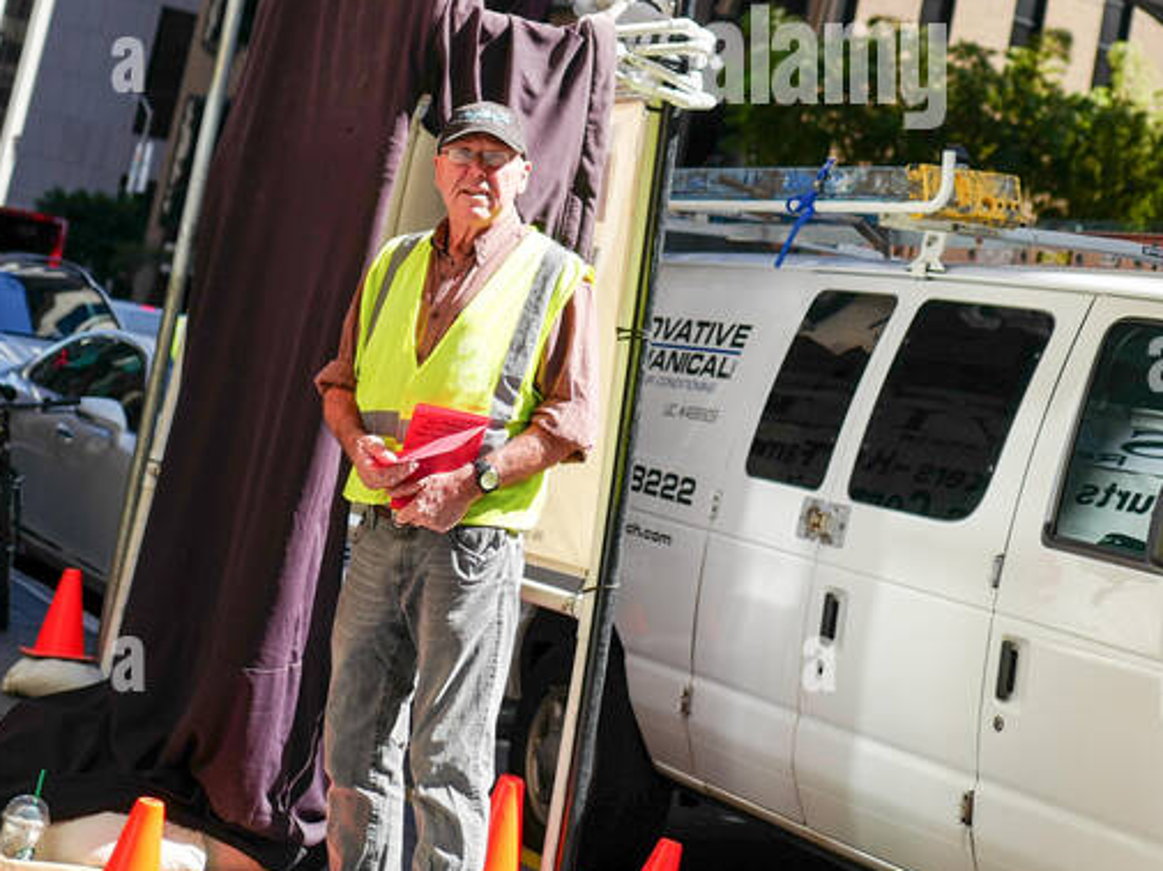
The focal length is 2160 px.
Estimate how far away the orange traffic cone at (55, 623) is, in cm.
834.4
